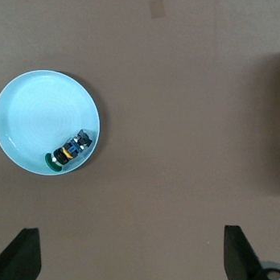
Input: Sideways move to line up with the blue plate near (38, 120), please. No need to be exact.
Output: 0.19 m to the left
Input: After a 0.18 m push forward along its pointing axis, is the end effector still shy of the blue plate near (38, 120)? True or false?
Output: True
Input: Wrist camera view: which way, up or down, to aim the gripper at the blue plate near (38, 120)?
Output: Up
